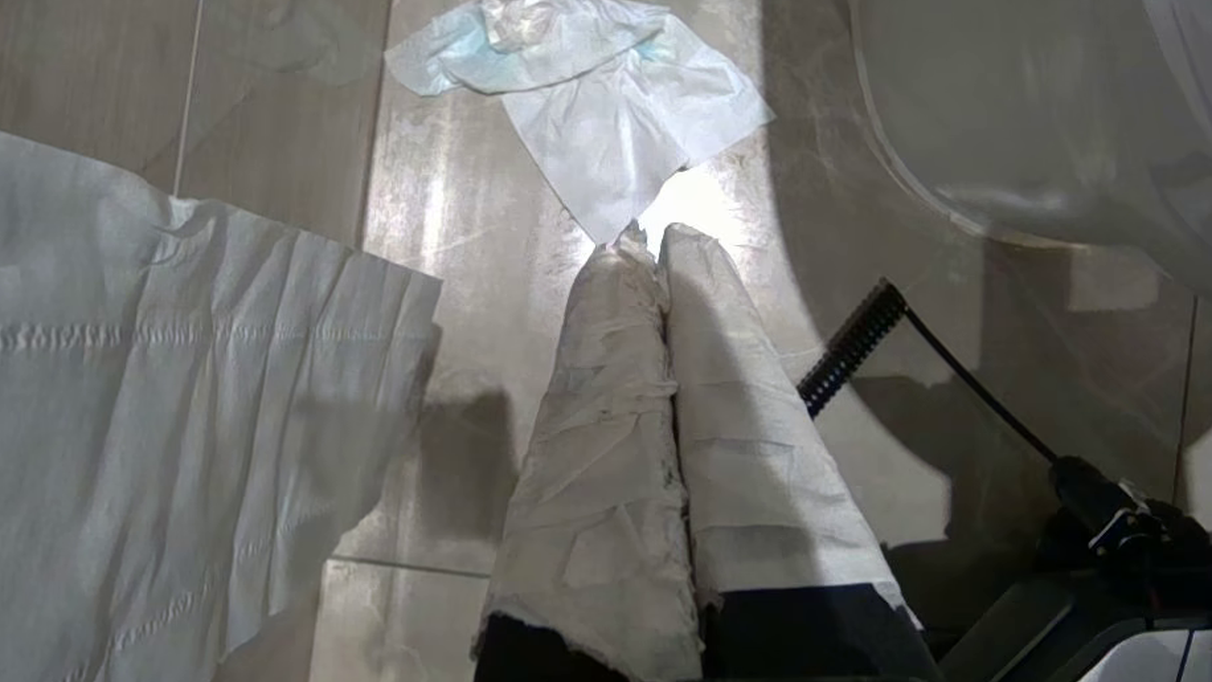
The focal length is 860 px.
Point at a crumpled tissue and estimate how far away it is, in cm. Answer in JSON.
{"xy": [585, 84], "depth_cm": 62.7}
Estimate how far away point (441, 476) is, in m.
0.61
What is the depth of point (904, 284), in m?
0.63
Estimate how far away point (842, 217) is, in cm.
63.2
